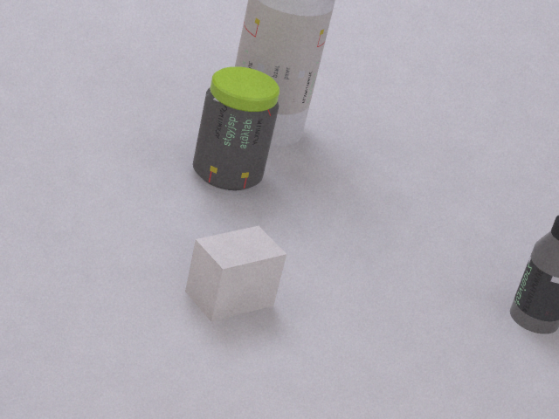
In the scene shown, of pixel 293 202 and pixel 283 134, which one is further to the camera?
pixel 283 134

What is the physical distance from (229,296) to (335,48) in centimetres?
60.0

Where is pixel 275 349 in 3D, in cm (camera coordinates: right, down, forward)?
(-0.3, 11.8, 102.6)

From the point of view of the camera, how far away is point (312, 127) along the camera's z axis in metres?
1.364

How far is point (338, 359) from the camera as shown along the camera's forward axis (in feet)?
3.385

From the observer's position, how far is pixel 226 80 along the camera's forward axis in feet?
3.879

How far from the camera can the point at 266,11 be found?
1233mm

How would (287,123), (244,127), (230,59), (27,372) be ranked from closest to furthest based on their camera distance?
(27,372) < (244,127) < (287,123) < (230,59)

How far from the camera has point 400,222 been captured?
4.052ft

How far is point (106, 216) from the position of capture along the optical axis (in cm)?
114.0

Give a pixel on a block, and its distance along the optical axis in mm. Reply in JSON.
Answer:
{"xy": [235, 272], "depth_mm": 1021}

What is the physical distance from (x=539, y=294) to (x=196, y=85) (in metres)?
0.490

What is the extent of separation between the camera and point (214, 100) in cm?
117.9

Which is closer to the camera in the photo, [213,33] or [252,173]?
[252,173]

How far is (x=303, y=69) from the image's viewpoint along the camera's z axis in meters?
1.267

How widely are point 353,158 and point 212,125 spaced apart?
20.3 centimetres

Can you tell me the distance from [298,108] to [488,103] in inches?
12.61

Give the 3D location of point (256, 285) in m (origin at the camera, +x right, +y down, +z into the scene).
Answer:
(-0.020, 0.065, 1.047)
